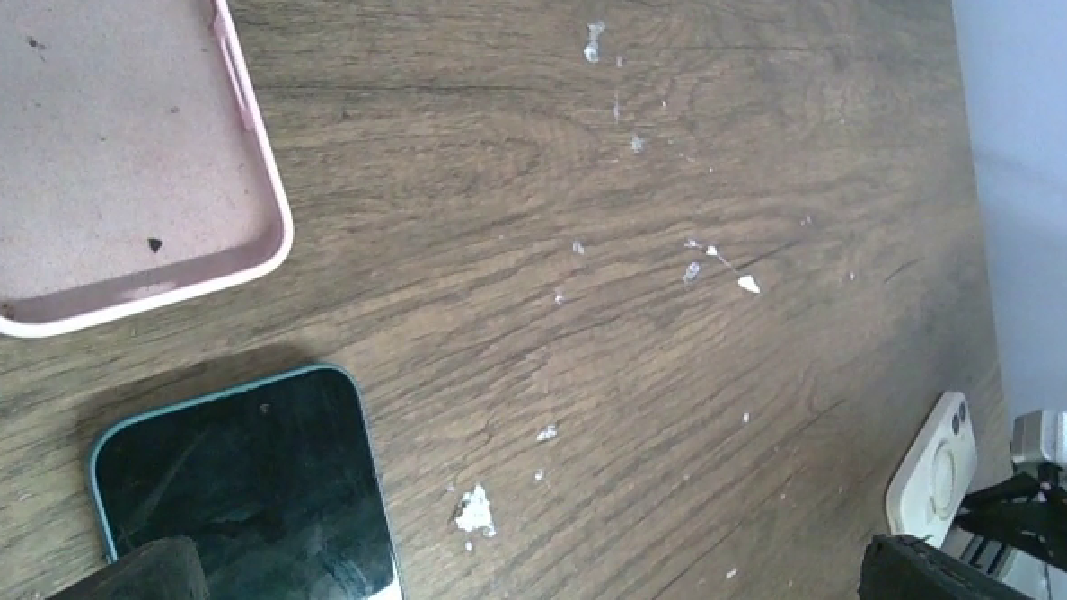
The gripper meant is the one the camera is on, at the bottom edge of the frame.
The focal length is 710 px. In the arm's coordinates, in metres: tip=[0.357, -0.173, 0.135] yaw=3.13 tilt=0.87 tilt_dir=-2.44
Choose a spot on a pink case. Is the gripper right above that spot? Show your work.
Pink case: pixel (114, 189)
Going straight down, the gripper lands at: (232, 492)
Offset right in the picture ≈ -0.030 m
Offset up in the picture ≈ 0.076 m
Picture right, in the arm's axes = (cos(yaw), sin(yaw)) = (cos(3.13), sin(3.13)) = (-1.000, 0.012)
Picture up, in the arm's axes = (-sin(yaw), cos(yaw)) = (-0.012, -1.000)
Move = offset right × picture right + offset up × picture up = -0.030 × (-1.000, 0.012) + 0.076 × (-0.012, -1.000) = (0.029, -0.076) m
New position = tip + move = (0.357, -0.173) + (0.029, -0.076) = (0.386, -0.249) m
Length of the move = √(0.029² + (-0.076)²) = 0.081 m
Lined up (within 0.02 m)? 0.081 ≥ 0.02, so no
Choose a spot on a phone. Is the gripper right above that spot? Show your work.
Phone: pixel (257, 471)
Going straight down, the gripper lands at: (232, 492)
Offset right in the picture ≈ 0.007 m
Offset up in the picture ≈ 0.005 m
Picture right, in the arm's axes = (cos(yaw), sin(yaw)) = (cos(3.13), sin(3.13)) = (-1.000, 0.012)
Picture up, in the arm's axes = (-sin(yaw), cos(yaw)) = (-0.012, -1.000)
Move = offset right × picture right + offset up × picture up = 0.007 × (-1.000, 0.012) + 0.005 × (-0.012, -1.000) = (-0.007, -0.005) m
New position = tip + move = (0.357, -0.173) + (-0.007, -0.005) = (0.350, -0.178) m
Length of the move = √((-0.007)² + (-0.005)²) = 0.009 m
Lined up (within 0.02 m)? 0.009 < 0.02, so yes
